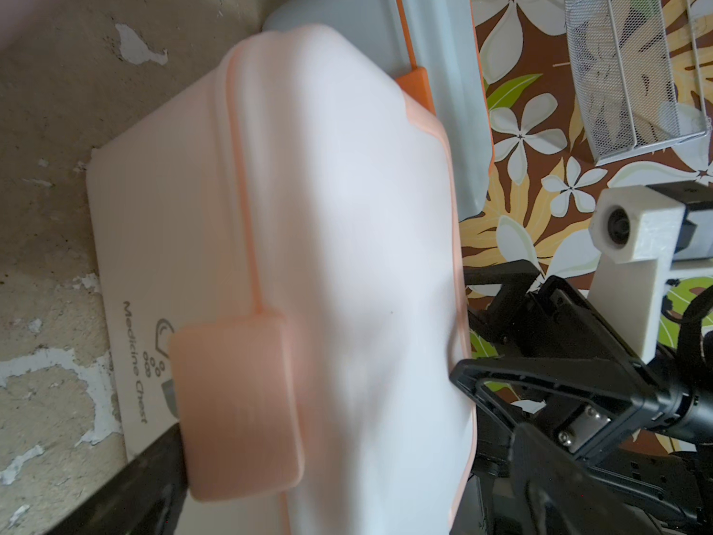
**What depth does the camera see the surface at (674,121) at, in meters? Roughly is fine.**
0.51 meters

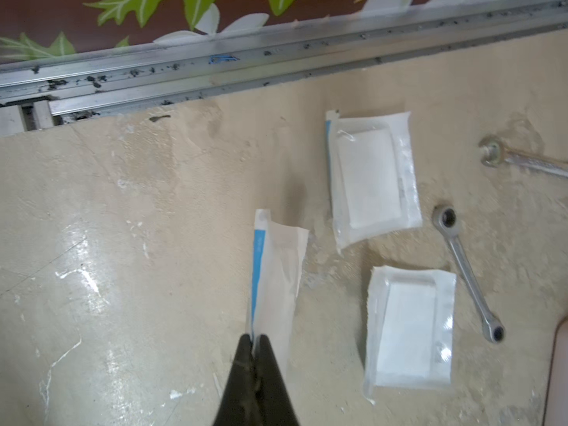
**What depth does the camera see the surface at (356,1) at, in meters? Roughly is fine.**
0.25 meters

